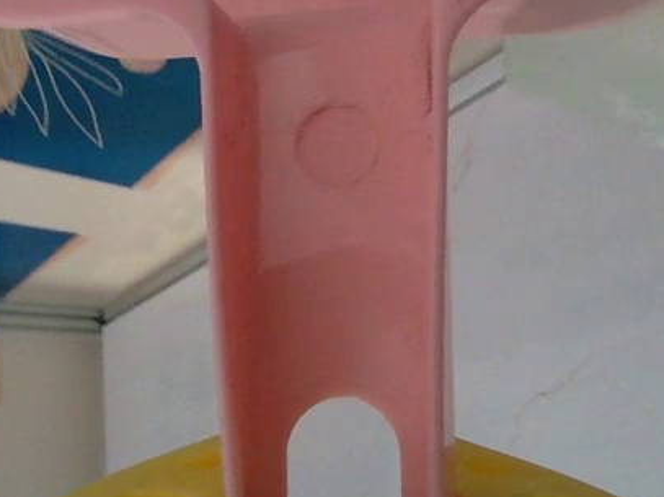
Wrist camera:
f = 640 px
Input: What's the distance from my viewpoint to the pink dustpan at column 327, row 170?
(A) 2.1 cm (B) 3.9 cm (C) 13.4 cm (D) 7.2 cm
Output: D
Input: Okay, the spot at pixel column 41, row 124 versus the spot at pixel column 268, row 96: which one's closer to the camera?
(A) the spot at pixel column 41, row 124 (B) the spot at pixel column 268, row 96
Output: B
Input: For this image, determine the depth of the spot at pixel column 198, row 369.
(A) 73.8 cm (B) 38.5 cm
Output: A
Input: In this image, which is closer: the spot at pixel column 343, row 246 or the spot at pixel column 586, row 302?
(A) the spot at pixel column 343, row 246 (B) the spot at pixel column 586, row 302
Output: A
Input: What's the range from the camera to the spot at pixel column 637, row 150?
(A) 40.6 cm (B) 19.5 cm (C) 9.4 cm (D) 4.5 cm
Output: A
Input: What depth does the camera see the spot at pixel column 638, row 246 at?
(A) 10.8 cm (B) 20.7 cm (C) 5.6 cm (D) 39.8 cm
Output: D
